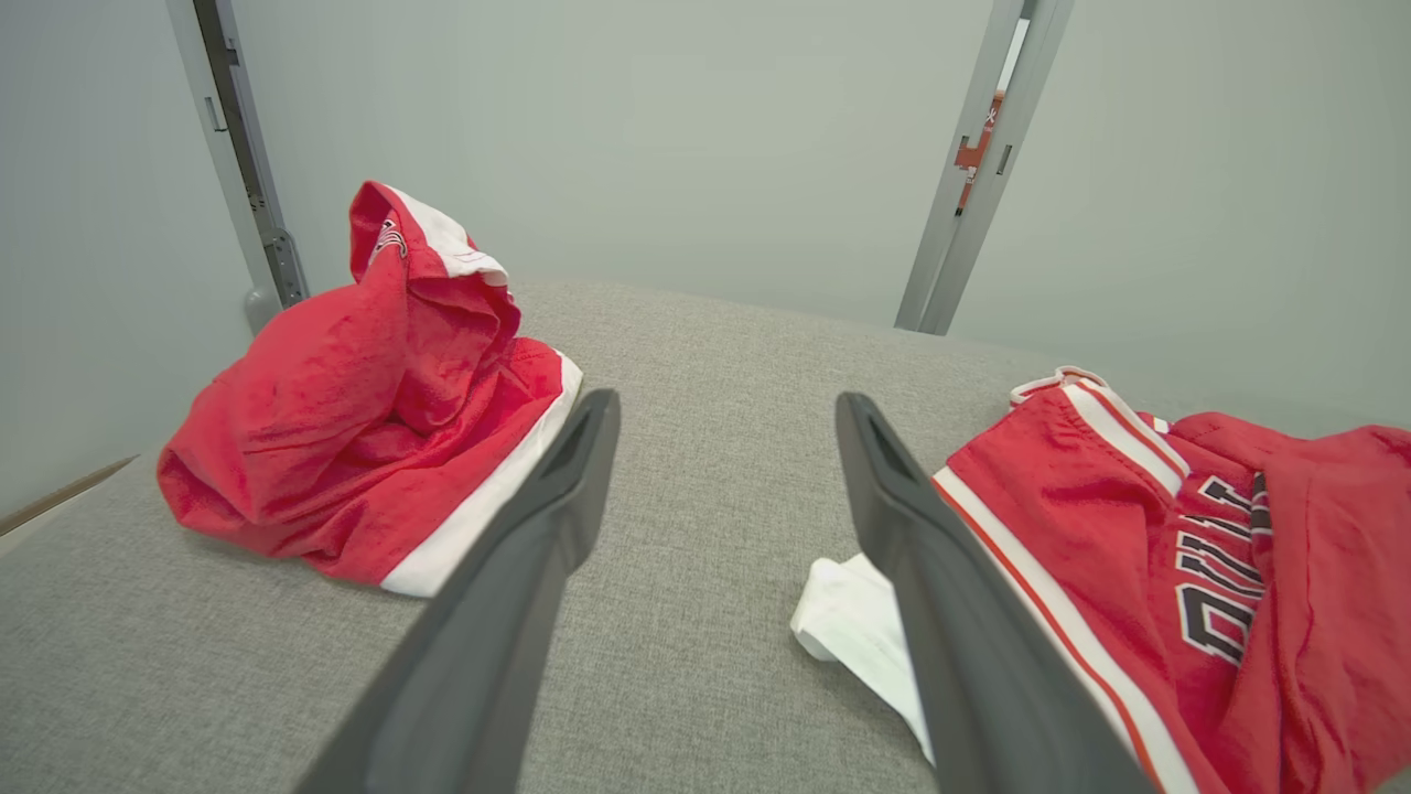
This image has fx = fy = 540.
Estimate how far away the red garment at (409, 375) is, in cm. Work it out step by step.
True size: about 15.4 cm
Edge pixels: (268, 555), (497, 264)
Apparent size = sqrt((497 - 268)^2 + (555 - 264)^2) = 370 px
Depth = focal length * true size / apparent size = 540 * 15.4 / 370 = 22.5 cm
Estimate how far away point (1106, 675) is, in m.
0.195
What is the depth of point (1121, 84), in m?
0.583
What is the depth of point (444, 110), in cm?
71.0
